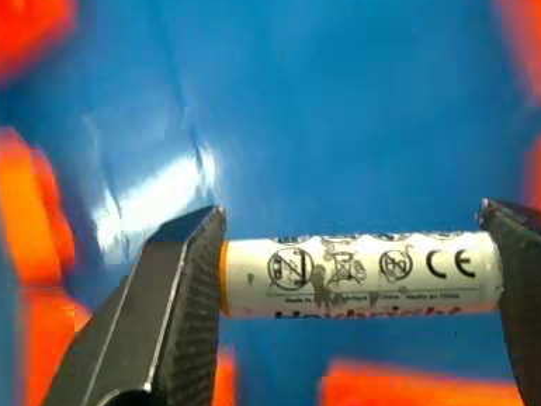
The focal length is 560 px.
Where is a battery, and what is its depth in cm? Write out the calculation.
Position in the image: (359, 274)
Edge pixels: (221, 279), (501, 271)
Span in the image = √((501 − 221)² + (279 − 271)²) = 280 px
Actual span ≈ 4.7 cm
Distance from the camera = focal length × actual span ÷ span in the image = 560 × 4.7 ÷ 280 = 9.4 cm
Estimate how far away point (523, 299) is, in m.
0.084
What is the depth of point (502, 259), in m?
0.092
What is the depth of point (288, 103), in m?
0.153
